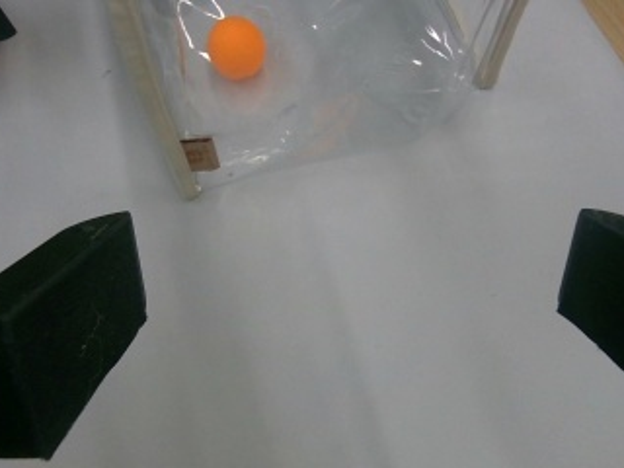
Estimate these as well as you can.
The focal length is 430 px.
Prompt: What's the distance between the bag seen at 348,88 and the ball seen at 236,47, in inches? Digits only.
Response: 3.2

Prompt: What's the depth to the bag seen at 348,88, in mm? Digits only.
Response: 308

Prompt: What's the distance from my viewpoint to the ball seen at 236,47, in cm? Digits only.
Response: 28.9

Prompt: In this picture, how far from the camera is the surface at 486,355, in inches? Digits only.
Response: 9.9

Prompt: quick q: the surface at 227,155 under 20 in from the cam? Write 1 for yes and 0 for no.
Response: 1

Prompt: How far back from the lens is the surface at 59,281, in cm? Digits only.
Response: 6.3

